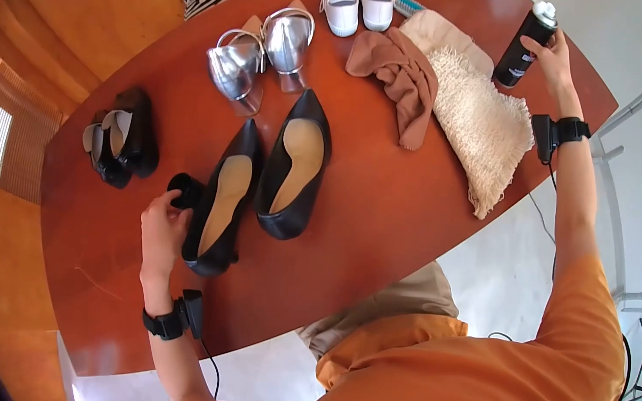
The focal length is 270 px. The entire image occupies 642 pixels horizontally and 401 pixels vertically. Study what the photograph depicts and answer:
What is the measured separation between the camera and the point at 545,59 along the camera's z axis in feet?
0.771

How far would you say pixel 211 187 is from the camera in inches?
14.45

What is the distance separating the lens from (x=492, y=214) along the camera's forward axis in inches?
13.50

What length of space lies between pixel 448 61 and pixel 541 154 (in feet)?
0.731

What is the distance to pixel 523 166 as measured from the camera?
333 millimetres

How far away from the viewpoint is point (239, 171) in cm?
36.6

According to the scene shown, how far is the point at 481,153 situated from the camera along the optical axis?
33.9cm

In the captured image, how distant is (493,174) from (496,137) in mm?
77

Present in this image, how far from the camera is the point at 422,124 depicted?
35.2 cm

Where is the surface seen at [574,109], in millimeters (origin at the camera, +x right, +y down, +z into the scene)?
(343, -117, 221)

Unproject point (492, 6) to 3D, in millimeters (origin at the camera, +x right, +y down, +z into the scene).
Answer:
(1008, -1169, 1031)

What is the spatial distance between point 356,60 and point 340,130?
0.125m

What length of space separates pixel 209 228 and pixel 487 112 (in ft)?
1.519

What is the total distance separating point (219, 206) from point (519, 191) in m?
0.461

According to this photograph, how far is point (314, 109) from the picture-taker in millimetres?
385

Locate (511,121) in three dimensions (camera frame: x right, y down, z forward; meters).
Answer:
(0.319, -0.129, 0.350)

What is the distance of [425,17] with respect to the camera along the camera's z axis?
0.387 metres

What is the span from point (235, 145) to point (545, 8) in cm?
52.3
